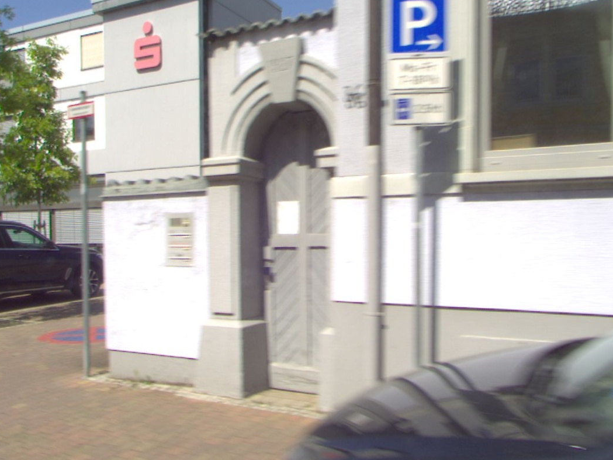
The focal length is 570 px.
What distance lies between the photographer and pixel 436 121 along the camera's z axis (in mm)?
4314

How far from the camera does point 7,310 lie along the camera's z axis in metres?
11.2

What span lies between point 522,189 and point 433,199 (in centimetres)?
63

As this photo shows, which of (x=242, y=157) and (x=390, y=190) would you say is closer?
(x=390, y=190)

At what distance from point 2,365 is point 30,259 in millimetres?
6102

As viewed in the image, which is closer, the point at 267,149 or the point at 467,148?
the point at 467,148

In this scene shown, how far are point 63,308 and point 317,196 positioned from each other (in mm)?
7999

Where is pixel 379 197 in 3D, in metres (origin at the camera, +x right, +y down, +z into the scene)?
(0.56, -0.24, 4.41)

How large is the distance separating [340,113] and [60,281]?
9978 millimetres

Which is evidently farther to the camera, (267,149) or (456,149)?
(267,149)

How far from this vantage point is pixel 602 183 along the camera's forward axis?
378cm

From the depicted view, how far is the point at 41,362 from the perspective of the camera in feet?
21.5

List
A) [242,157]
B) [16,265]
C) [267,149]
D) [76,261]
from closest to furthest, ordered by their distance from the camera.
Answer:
[242,157]
[267,149]
[16,265]
[76,261]

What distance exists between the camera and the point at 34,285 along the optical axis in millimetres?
12114

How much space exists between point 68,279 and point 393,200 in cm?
1027

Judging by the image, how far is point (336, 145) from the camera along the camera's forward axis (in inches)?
185

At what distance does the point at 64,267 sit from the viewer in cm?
1262

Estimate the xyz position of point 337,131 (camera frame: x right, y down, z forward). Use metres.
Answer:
(0.26, -0.79, 4.85)

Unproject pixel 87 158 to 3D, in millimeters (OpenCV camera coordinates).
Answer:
(-8186, -2562, 21681)

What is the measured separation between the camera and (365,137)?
4599 millimetres

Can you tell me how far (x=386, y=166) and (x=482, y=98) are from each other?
2.82 feet

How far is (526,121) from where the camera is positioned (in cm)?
849

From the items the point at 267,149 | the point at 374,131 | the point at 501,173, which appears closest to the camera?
the point at 501,173
